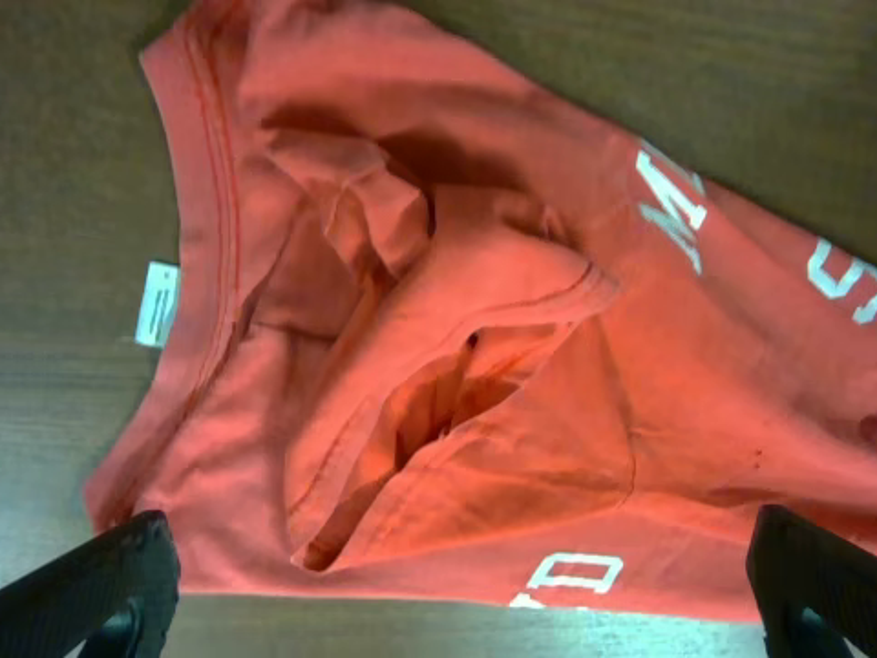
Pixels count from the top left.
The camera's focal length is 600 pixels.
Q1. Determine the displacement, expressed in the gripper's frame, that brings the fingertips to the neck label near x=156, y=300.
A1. left 4.9 inches, then down 0.8 inches, then forward 5.8 inches

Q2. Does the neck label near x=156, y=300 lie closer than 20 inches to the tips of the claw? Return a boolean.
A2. true

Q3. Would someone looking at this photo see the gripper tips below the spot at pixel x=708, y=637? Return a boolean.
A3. false

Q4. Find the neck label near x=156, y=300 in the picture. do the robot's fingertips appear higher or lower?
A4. lower

